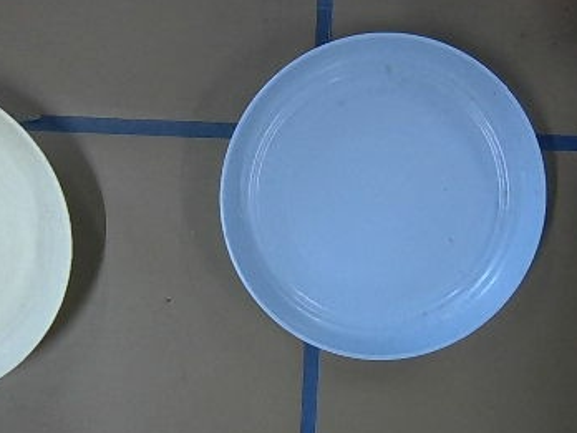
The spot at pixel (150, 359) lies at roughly 50.6 cm from the camera.
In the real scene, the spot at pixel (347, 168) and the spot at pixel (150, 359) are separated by 18.0 cm, point to point.
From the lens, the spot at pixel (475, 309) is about 49.1 cm away.
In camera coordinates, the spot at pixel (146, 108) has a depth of 49.2 cm.
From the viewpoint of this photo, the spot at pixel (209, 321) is 50.5 cm away.
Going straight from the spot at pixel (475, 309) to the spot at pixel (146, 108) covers 24.7 cm.
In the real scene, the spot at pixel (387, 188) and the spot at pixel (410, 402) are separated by 14.5 cm, point to point.
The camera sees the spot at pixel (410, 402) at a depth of 51.0 cm.
